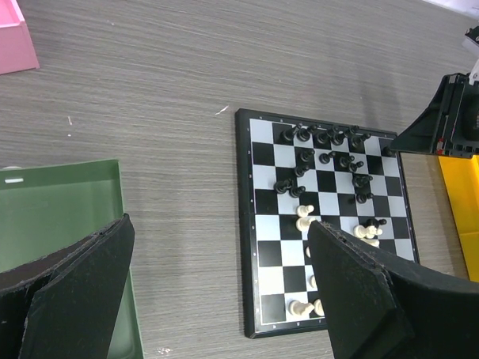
<question>Someone wants to drag the board seen at (245, 237) to the green tray seen at (47, 205). Do they drag it right or left in the picture?</question>
<answer>Left.</answer>
<question>Moving 20 cm along the pointing direction, do the gripper's fingertips undershoot the board seen at (245, 237)? True or false?</question>
<answer>False.</answer>
<question>Would the gripper's fingertips pass the green tray seen at (47, 205) on a forward move of 9 cm? True or false?</question>
<answer>False.</answer>
